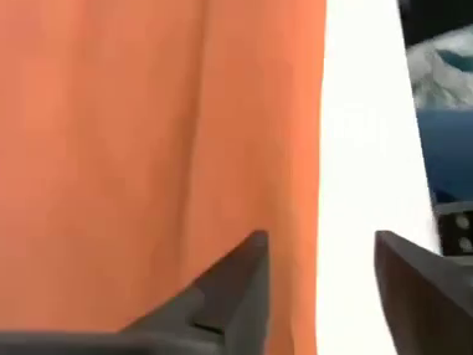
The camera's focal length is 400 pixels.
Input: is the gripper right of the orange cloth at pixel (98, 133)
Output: Yes.
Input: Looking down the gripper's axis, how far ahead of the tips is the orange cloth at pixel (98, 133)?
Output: Approximately 0.048 m.
